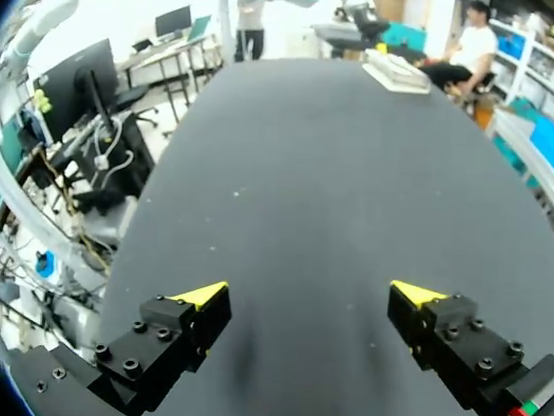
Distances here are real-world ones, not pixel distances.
### How far is the spot at pixel (293, 70) away from the spot at pixel (145, 102)?
286.0 cm

### What's the depth of the spot at pixel (161, 163) in this frame?
31.7 cm

### What's the depth to the spot at pixel (366, 286)?
18.1 cm

### What is the true 3D distance from the spot at pixel (272, 222) to the spot at pixel (366, 286)?
11.4 cm

### Are the camera and the spot at pixel (145, 102) more than 130 cm apart? Write 1 for yes and 0 for no.
1

### checking depth order, the spot at pixel (421, 144) or the spot at pixel (272, 222) nearer the camera?
the spot at pixel (272, 222)

### Compared with the spot at pixel (390, 74), is the spot at pixel (293, 70) closer to the camera? Write 1 for yes and 0 for no.
0

